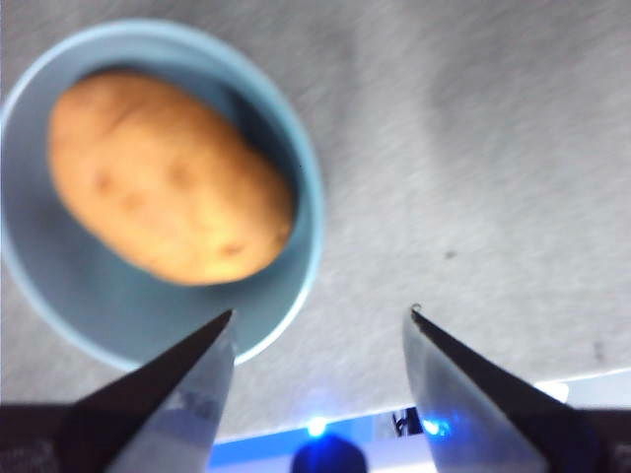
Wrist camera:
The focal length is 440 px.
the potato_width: 6.3 centimeters
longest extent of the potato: 9.2 centimeters
